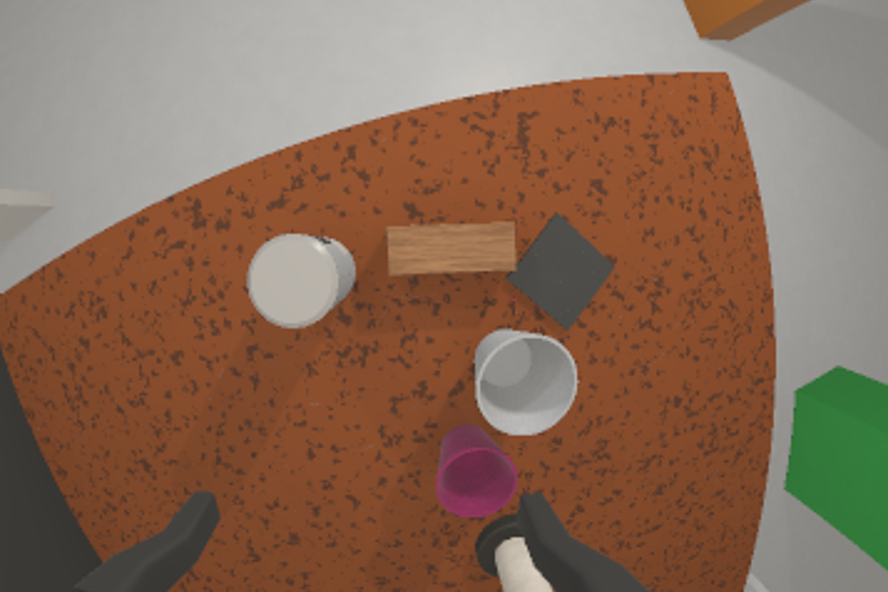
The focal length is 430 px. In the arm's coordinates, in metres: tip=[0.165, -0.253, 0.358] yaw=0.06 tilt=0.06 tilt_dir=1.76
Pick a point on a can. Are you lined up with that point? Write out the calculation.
Can: at (299, 279)
Where the gripper would land: (390, 321)
Error right in the picture: about -0.058 m
Error up in the picture: about 0.051 m
Picture right, in the arm's axes = (cos(yaw), sin(yaw)) = (cos(0.06), sin(0.06)) = (0.998, 0.060)
Picture up, in the arm's axes = (-sin(yaw), cos(yaw)) = (-0.060, 0.998)
Move = error right * picture right + error up * picture up = -0.058 * (0.998, 0.060) + 0.051 * (-0.060, 0.998) = (-0.061, 0.047) m
Target = tip + move = (0.165, -0.253) + (-0.061, 0.047) = (0.104, -0.206) m
Distance to move = sqrt((-0.061)^2 + 0.047^2) = 0.077 m
Lined up (within 0.02 m)? 0.077 >= 0.02, so no
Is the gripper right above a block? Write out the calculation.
Block: at (451, 247)
Where the gripper would land: (390, 321)
Error right in the picture: about 0.054 m
Error up in the picture: about 0.071 m
Picture right, in the arm's axes = (cos(yaw), sin(yaw)) = (cos(0.06), sin(0.06)) = (0.998, 0.060)
Picture up, in the arm's axes = (-sin(yaw), cos(yaw)) = (-0.060, 0.998)
Move = error right * picture right + error up * picture up = 0.054 * (0.998, 0.060) + 0.071 * (-0.060, 0.998) = (0.050, 0.074) m
Target = tip + move = (0.165, -0.253) + (0.050, 0.074) = (0.215, -0.179) m
Distance to move = sqrt(0.050^2 + 0.074^2) = 0.089 m
Lined up (within 0.02 m)? 0.089 >= 0.02, so no
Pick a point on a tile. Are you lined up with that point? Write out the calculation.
Tile: at (560, 272)
Where the gripper would land: (390, 321)
Error right in the picture: about 0.167 m
Error up in the picture: about 0.050 m
Picture right, in the arm's axes = (cos(yaw), sin(yaw)) = (cos(0.06), sin(0.06)) = (0.998, 0.060)
Picture up, in the arm's axes = (-sin(yaw), cos(yaw)) = (-0.060, 0.998)
Move = error right * picture right + error up * picture up = 0.167 * (0.998, 0.060) + 0.050 * (-0.060, 0.998) = (0.164, 0.060) m
Target = tip + move = (0.165, -0.253) + (0.164, 0.060) = (0.329, -0.193) m
Distance to move = sqrt(0.164^2 + 0.060^2) = 0.175 m
Lined up (within 0.02 m)? 0.175 >= 0.02, so no
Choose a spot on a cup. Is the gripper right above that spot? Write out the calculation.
Cup: at (523, 381)
Where the gripper would land: (390, 321)
Error right in the picture: about 0.133 m
Error up in the picture: about -0.060 m
Picture right, in the arm's axes = (cos(yaw), sin(yaw)) = (cos(0.06), sin(0.06)) = (0.998, 0.060)
Picture up, in the arm's axes = (-sin(yaw), cos(yaw)) = (-0.060, 0.998)
Move = error right * picture right + error up * picture up = 0.133 * (0.998, 0.060) + (-0.060) * (-0.060, 0.998) = (0.136, -0.052) m
Target = tip + move = (0.165, -0.253) + (0.136, -0.052) = (0.301, -0.305) m
Distance to move = sqrt(0.136^2 + (-0.052)^2) = 0.146 m
Lined up (within 0.02 m)? 0.146 >= 0.02, so no
